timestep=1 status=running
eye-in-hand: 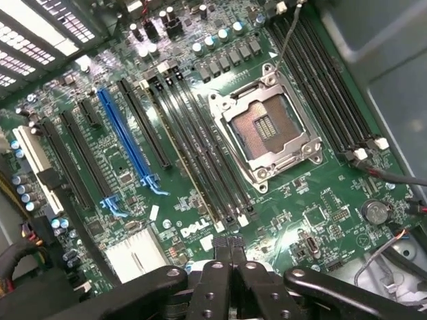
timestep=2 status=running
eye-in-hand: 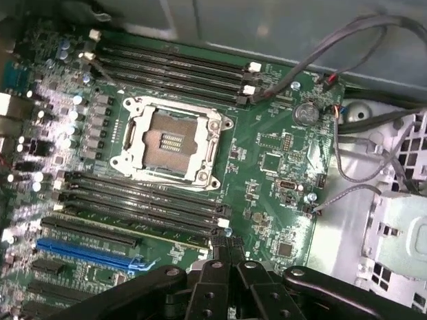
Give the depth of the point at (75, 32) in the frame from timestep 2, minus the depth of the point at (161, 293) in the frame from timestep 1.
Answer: 16.6 cm.
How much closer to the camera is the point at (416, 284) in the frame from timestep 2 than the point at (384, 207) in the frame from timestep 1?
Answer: 3.8 cm.
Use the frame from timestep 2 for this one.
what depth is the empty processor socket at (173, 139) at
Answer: Roughly 24.8 cm.
